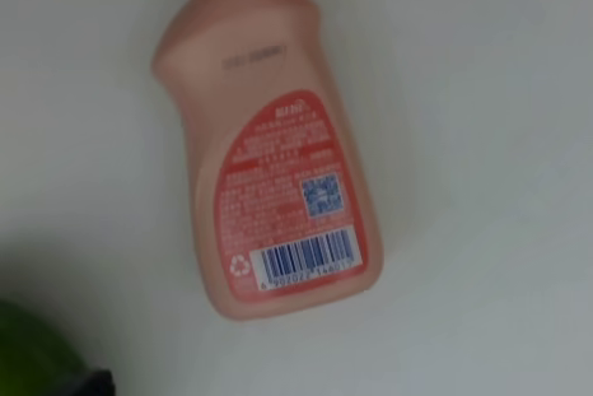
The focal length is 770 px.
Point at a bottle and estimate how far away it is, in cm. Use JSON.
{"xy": [285, 223], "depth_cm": 21.2}
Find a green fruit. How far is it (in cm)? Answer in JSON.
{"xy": [0, 359], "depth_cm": 19.4}
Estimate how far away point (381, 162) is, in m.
0.243
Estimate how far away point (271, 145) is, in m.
0.210
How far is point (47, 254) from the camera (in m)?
0.238
